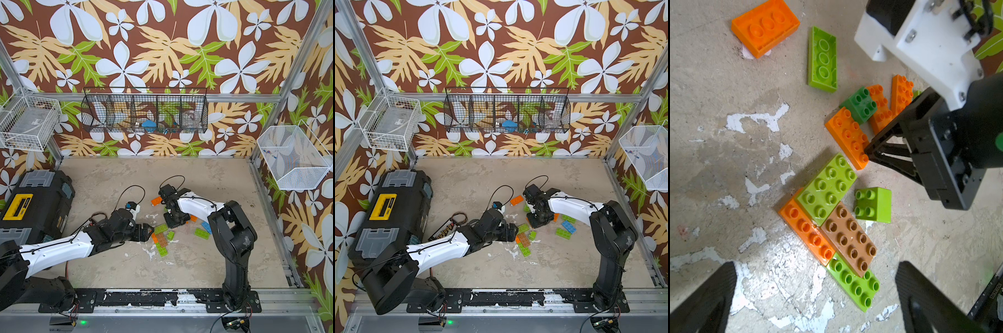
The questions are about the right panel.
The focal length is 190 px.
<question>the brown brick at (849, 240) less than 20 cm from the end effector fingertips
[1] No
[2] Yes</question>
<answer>[2]</answer>
